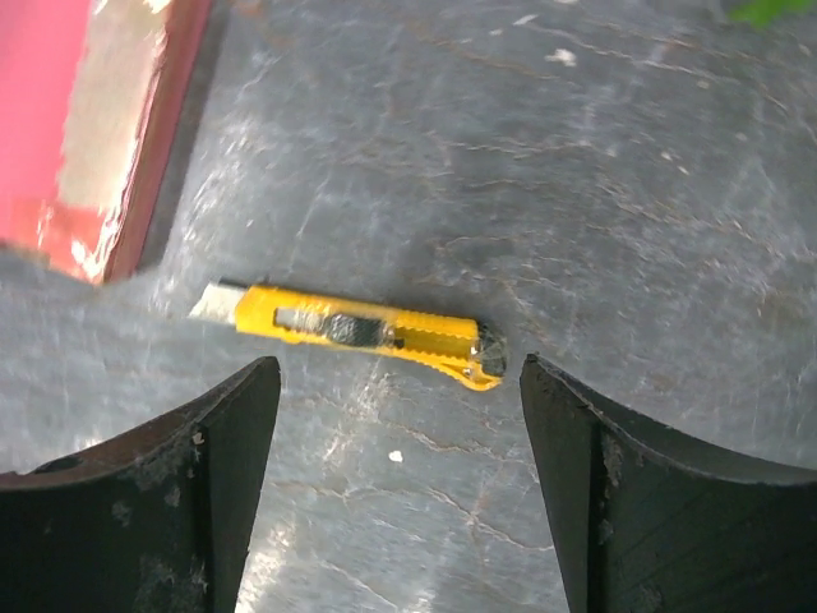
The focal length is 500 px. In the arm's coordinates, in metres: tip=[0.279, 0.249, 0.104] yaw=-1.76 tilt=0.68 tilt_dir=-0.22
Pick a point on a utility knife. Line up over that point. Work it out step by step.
Utility knife: pixel (351, 330)
Going straight down, the gripper lands at: (394, 309)
Gap right in the image ≈ -0.020 m
Gap up in the image ≈ -0.009 m
Image right, in the arm's axes = (cos(yaw), sin(yaw)) = (cos(-1.76), sin(-1.76)) = (-0.188, -0.982)
Image up, in the arm's axes = (-sin(yaw), cos(yaw)) = (0.982, -0.188)
Move = gap right · image right + gap up · image up = -0.020 · (-0.188, -0.982) + (-0.009) · (0.982, -0.188) = (-0.005, 0.021) m
Target = tip + move = (0.279, 0.249) + (-0.005, 0.021) = (0.274, 0.270) m
Distance to move = √((-0.005)² + 0.021²) = 0.022 m
Lined up before the move (within 0.02 m)? 0.022 ≥ 0.02, so no
